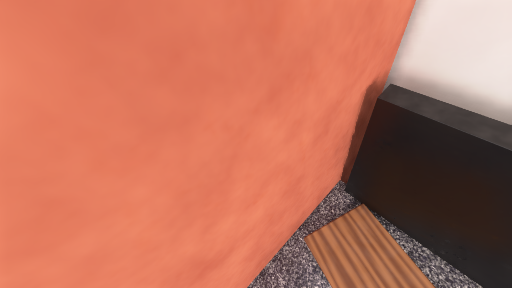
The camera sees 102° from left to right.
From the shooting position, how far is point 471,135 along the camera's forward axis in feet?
1.507

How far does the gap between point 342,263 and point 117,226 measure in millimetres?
920

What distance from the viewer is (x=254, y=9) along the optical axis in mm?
226

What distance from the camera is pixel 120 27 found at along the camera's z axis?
0.156 m

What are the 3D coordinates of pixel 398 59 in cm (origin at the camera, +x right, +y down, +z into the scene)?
(45.1, -26.7, 65.9)

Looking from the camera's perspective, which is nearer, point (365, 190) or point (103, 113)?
point (103, 113)

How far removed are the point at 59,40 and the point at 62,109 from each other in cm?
4.9

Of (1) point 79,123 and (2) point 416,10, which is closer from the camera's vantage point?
(1) point 79,123

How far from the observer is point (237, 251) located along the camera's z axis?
1.935 feet

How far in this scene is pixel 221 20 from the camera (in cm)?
20.7

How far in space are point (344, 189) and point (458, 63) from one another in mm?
696

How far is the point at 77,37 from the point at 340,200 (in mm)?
1121

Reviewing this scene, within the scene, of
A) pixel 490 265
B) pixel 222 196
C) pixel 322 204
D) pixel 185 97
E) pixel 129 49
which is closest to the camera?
pixel 129 49

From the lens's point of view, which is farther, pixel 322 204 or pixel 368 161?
pixel 322 204

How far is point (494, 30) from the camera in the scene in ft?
1.543

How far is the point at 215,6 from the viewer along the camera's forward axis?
0.642 feet

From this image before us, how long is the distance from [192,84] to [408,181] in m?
0.767

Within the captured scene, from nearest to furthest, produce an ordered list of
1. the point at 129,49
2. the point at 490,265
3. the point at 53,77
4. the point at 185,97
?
1. the point at 53,77
2. the point at 129,49
3. the point at 185,97
4. the point at 490,265

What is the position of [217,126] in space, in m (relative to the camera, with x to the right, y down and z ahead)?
(-0.052, -0.023, 0.279)

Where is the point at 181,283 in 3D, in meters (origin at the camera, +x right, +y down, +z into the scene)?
(-0.161, 0.301, 0.450)

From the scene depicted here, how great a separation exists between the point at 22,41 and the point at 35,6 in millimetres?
23

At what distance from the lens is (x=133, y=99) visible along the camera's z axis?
188mm

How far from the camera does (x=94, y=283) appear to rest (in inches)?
10.76
